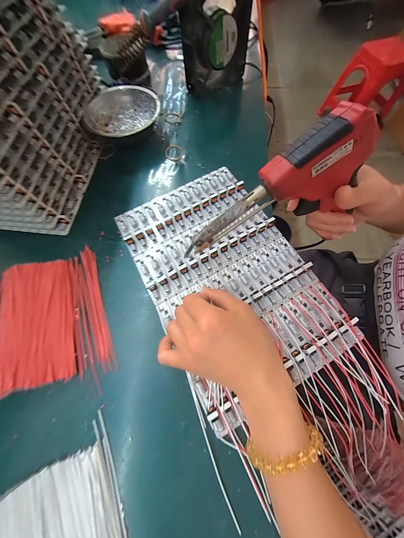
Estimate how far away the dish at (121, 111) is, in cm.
33.4
